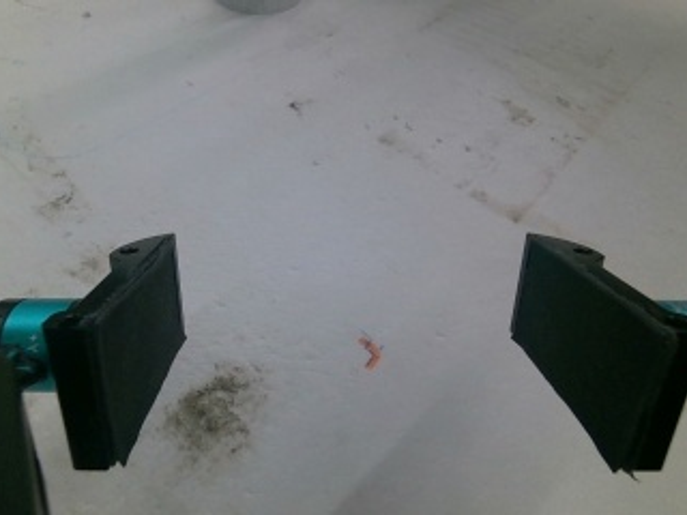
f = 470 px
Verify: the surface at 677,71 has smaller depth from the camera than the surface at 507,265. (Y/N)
N
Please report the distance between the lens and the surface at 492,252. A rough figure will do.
It's about 19 cm away.
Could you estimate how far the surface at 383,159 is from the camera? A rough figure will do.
Depth: 22 cm.
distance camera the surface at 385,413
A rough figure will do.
Approximately 15 cm.
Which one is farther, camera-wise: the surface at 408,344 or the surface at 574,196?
My answer is the surface at 574,196.
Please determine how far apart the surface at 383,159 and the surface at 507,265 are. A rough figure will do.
About 7 cm apart.
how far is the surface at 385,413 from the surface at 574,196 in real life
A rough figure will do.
approx 14 cm
